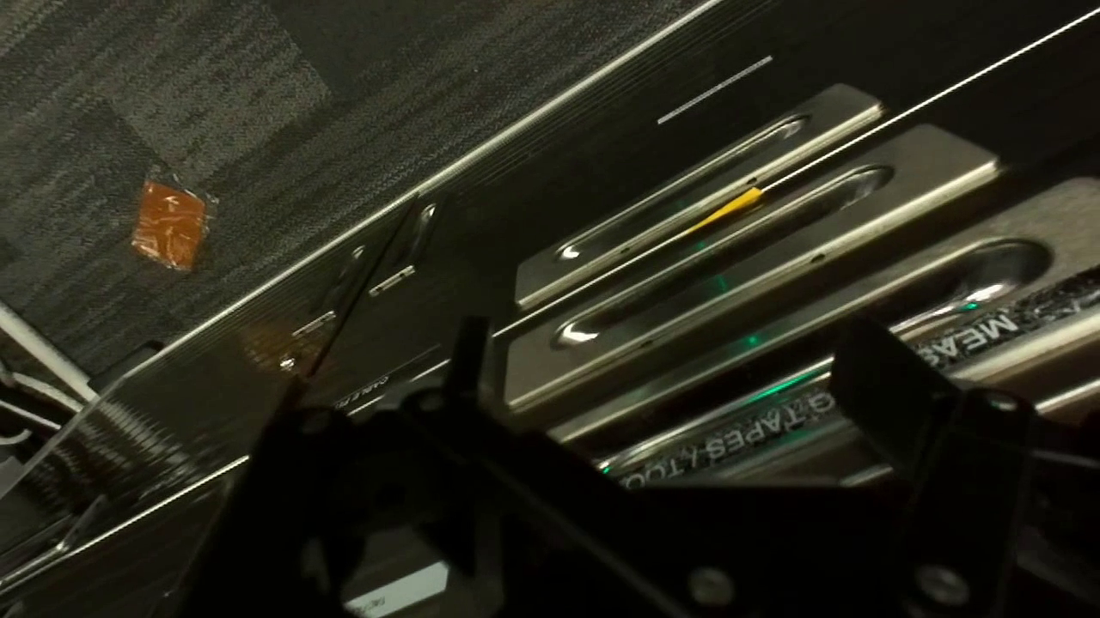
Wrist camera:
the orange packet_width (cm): 11.3
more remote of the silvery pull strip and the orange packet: orange packet
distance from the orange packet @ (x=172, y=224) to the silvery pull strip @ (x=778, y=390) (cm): 117.1
